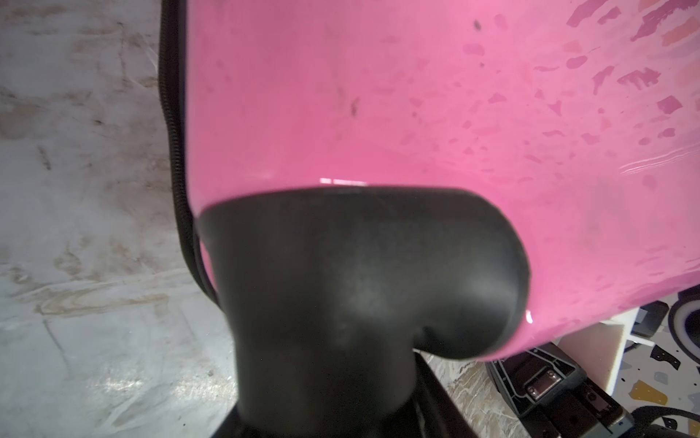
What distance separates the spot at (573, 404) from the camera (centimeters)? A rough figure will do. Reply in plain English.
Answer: Around 20 cm.
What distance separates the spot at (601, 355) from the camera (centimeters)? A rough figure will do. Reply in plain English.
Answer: Around 21 cm.
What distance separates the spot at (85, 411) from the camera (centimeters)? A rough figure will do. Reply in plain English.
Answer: Around 18 cm.
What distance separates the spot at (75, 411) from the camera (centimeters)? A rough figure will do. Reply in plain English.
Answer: Around 18 cm.
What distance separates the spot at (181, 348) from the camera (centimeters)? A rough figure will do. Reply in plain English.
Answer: Around 21 cm.
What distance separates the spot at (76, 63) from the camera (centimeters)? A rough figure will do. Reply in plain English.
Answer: Around 19 cm.
